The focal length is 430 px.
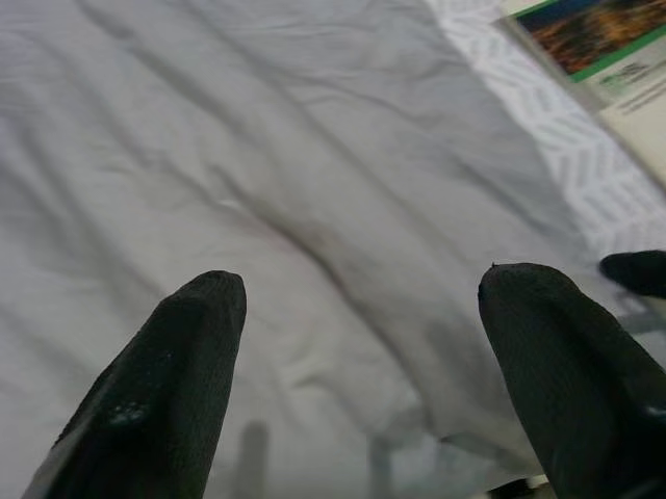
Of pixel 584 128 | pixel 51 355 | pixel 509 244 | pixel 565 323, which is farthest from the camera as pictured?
pixel 584 128

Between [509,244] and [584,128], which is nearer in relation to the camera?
[509,244]

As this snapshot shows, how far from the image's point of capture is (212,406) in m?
0.079

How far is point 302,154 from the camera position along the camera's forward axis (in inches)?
11.42

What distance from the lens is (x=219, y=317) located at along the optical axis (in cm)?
8.3

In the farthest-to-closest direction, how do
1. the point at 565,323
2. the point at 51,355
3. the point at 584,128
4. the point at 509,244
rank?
1. the point at 584,128
2. the point at 509,244
3. the point at 51,355
4. the point at 565,323

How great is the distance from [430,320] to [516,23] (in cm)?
31.0

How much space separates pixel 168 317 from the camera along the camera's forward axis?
0.246ft

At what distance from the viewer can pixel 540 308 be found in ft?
0.255

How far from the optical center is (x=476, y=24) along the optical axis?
0.393 m

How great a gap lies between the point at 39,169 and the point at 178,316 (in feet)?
0.887

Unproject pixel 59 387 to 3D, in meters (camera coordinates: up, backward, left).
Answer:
(-0.078, -0.237, 0.156)

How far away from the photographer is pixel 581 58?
1.263ft

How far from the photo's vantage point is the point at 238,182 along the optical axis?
0.285m

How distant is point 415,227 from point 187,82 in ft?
0.642

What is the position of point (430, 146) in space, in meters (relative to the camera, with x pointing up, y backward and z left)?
(0.076, -0.310, -0.069)

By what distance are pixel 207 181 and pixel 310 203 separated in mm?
72

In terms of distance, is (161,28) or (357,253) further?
(161,28)

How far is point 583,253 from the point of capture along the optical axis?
0.304 meters

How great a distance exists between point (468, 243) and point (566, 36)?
0.850 feet

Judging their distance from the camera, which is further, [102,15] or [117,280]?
[102,15]

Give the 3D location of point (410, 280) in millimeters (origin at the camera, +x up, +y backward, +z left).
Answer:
(-19, -266, -47)

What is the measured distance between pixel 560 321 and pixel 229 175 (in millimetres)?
250
